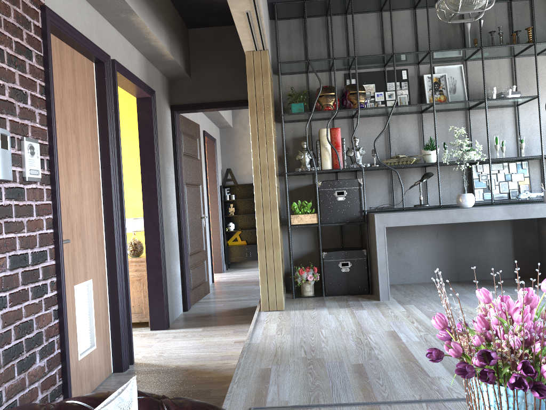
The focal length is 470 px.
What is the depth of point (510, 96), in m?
5.41
